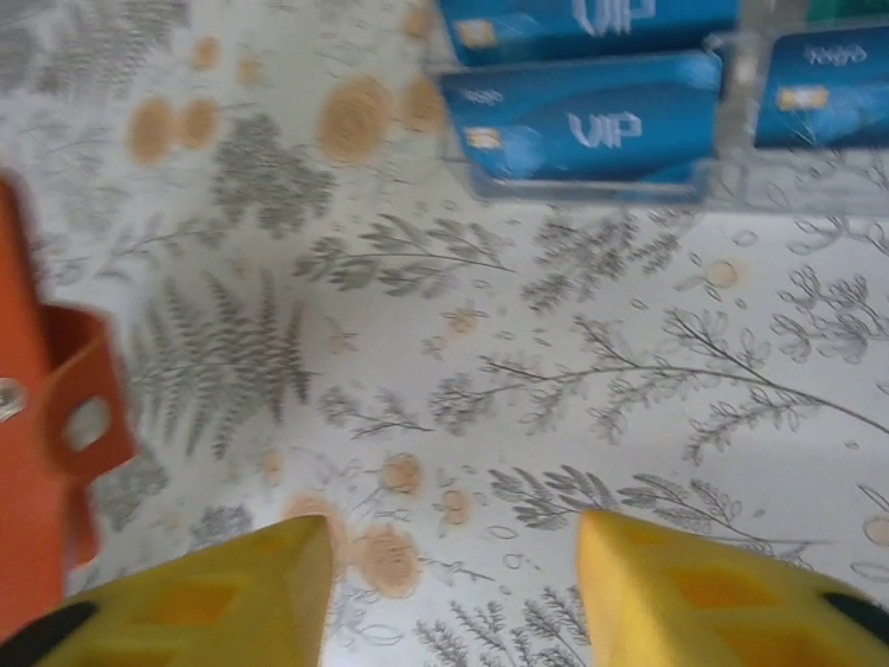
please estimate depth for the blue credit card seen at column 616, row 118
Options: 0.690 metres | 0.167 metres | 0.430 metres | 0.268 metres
0.167 metres
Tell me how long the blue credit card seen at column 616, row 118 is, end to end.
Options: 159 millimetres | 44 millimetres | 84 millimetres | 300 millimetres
84 millimetres
